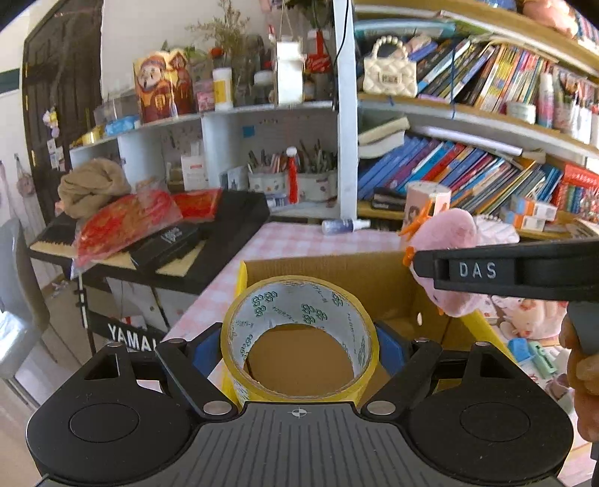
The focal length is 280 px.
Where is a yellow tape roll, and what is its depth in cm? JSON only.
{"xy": [283, 300], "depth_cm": 16.6}
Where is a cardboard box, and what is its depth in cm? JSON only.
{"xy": [383, 284], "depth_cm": 37.9}
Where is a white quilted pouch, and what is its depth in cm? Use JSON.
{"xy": [392, 75], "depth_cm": 49.0}
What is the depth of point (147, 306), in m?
1.151
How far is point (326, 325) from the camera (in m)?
0.165
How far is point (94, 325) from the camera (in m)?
0.955
